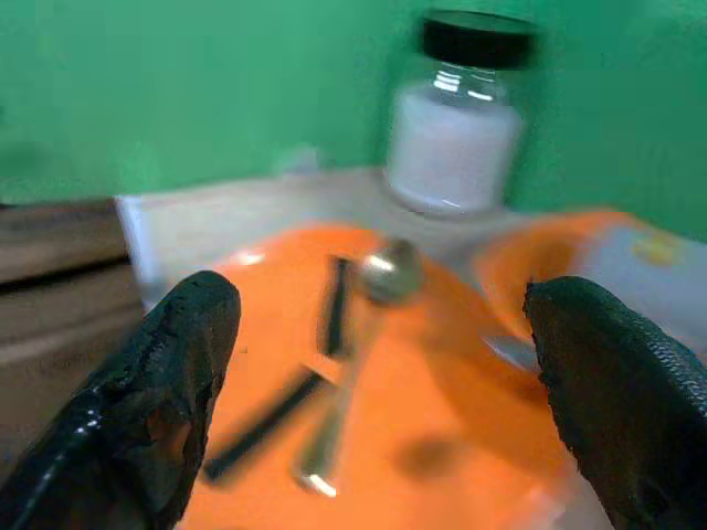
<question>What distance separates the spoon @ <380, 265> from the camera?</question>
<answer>Somewhere near 12.1 in.</answer>
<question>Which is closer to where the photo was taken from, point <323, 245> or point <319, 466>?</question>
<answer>Point <319, 466>.</answer>
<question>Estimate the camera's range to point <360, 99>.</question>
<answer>Approximately 16.9 in.</answer>
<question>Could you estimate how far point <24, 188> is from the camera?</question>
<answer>14.7 in, roughly.</answer>
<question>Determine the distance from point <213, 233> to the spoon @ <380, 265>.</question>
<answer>Estimated: 5.7 in.</answer>
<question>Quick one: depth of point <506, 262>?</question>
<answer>That's 11.0 in.</answer>
